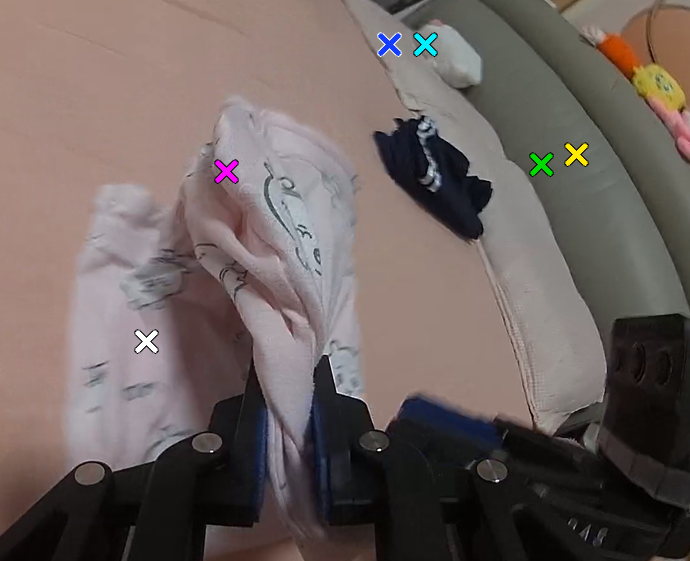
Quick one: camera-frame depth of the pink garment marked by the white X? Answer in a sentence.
Relative to the camera, the pink garment marked by the white X sits at a depth of 15.3 cm.
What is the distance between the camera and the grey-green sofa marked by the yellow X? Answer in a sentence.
The camera sees the grey-green sofa marked by the yellow X at a depth of 91.4 cm.
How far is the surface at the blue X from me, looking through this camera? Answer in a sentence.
The camera is separated from the surface at the blue X by 89.1 cm.
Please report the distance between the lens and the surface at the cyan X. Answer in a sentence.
The camera sees the surface at the cyan X at a depth of 108.3 cm.
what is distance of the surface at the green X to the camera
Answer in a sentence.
The scene depth at the surface at the green X is 95.5 cm.
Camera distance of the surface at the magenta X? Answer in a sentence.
By my estimate, the surface at the magenta X is 11.3 cm from the camera.
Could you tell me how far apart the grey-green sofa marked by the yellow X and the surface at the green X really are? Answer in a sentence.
The grey-green sofa marked by the yellow X and the surface at the green X are 12.0 cm apart.
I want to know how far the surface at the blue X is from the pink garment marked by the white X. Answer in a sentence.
The 3D distance between the surface at the blue X and the pink garment marked by the white X comes to 101.0 cm.
